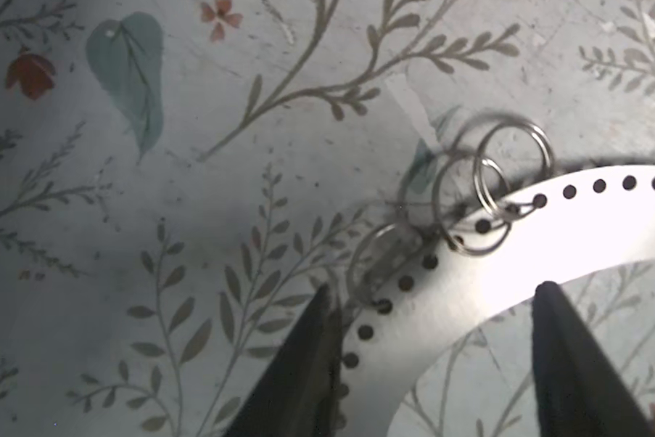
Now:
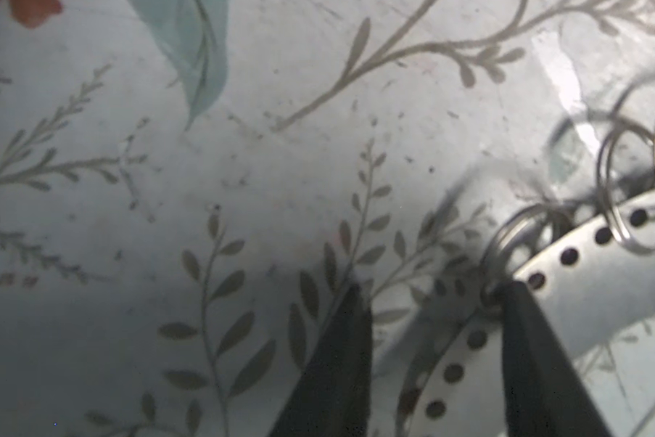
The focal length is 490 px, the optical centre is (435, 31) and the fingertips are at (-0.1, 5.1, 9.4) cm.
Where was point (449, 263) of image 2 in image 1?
[337, 257]
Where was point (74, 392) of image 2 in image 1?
[71, 358]
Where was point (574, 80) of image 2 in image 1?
[422, 109]
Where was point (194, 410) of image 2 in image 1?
[155, 373]
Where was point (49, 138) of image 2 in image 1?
[48, 174]
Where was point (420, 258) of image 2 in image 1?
[314, 254]
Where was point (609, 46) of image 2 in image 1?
[448, 81]
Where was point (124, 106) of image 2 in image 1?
[96, 149]
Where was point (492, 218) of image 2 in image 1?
[369, 221]
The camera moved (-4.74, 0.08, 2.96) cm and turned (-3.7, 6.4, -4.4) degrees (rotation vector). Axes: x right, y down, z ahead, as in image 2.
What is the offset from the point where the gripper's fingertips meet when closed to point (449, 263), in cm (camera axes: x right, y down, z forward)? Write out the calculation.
Match in image 1: (337, 257)
Lens distortion: small
Without the rotation = (337, 257) rotated by (3.7, -6.4, 4.4) degrees = (266, 216)
Disparity in x = 266 - 449 = -183 px
Pixels from centre = 266 - 435 = -169 px
Depth = (focal length · move right - pixels from centre · move ahead) / disparity = (490 · (-4.74) - (-169) · 2.96) / (-183) = (-2322.6 - (-500.24)) / (-183) = -1822.36 / (-183) = 10.0 cm
Right of the camera ≈ 0.3 cm
Down from the camera ≈ 4.4 cm
From the fingertips = (right, down, depth) - fingertips = (0.3, 4.4, 10.0) - (-0.1, 5.1, 9.4) = (0.4, -0.7, 0.6) cm
Would closing now pinch that exact spot? maybe
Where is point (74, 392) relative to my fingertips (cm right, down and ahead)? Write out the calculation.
Match in image 1: (71, 358)
Lens distortion: small
Without the rotation = (71, 358) rotated by (3.7, -6.4, 4.4) degrees = (-30, 311)
Disparity in x = -30 - 74 = -104 px
Pixels from centre = -30 - 435 = -465 px
Depth = (focal length · move right - pixels from centre · move ahead) / disparity = (490 · (-4.74) - (-465) · 2.96) / (-104) = (-2322.6 - (-1376.4)) / (-104) = -946.2 / (-104) = 9.1 cm
Right of the camera ≈ -6.7 cm
Down from the camera ≈ 6.2 cm
From the fingertips = (right, down, depth) - fingertips = (-6.7, 6.2, 9.1) - (-0.1, 5.1, 9.4) = (-6.6, 1.1, -0.3) cm
Would closing now pinch that exact spot? no
